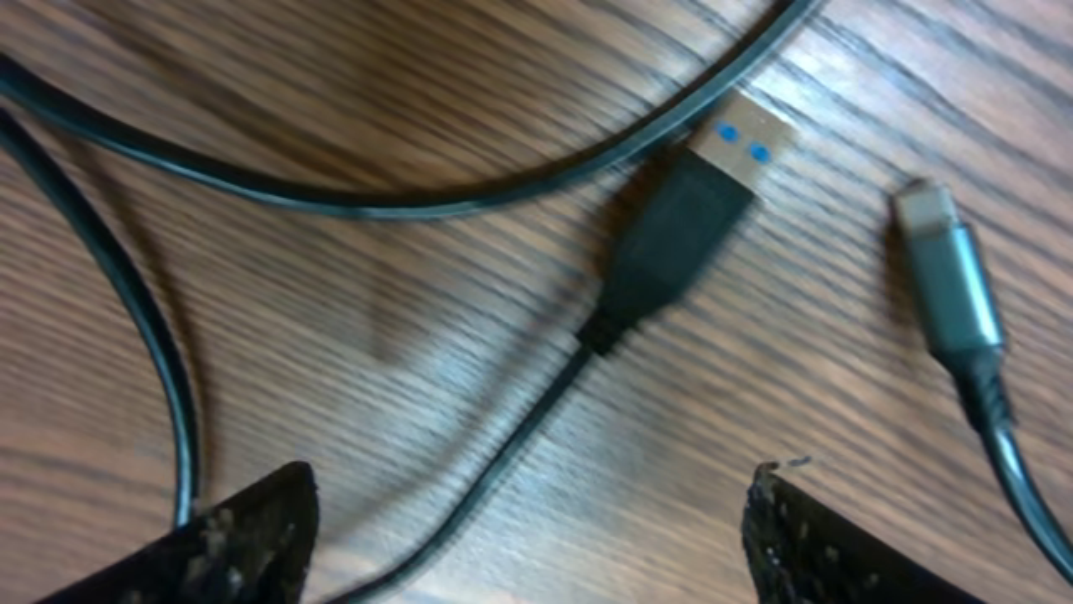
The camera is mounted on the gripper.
> How wide does the black USB plug @ (701, 200) measure?
A: 7.4cm B: 1.4cm C: 2.4cm D: 4.2cm
B: 1.4cm
> Okay, and how long is the black USB plug @ (701, 200)?
A: 9.5cm B: 5.0cm
B: 5.0cm
> What's the depth to the black USB plug @ (701, 200)?
A: 4.5cm B: 2.3cm C: 8.8cm
C: 8.8cm
